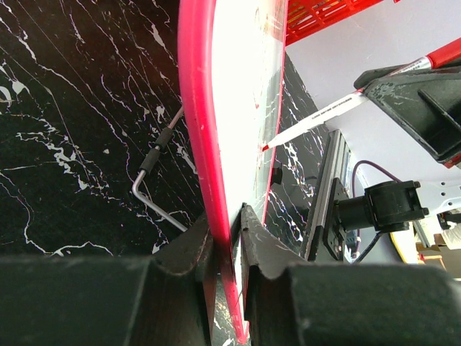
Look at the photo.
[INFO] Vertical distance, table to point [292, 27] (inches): 2.8
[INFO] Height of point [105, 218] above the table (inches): 0.0
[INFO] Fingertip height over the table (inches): 4.7
